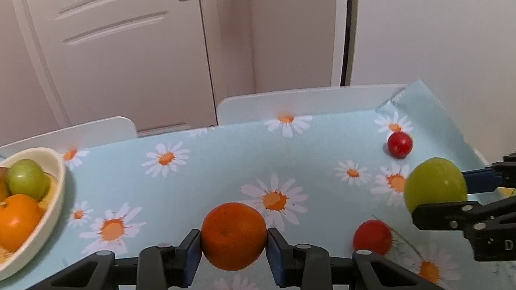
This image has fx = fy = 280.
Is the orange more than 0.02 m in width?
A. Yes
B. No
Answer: A
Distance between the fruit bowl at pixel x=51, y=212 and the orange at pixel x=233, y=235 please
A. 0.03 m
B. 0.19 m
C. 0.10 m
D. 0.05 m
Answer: B
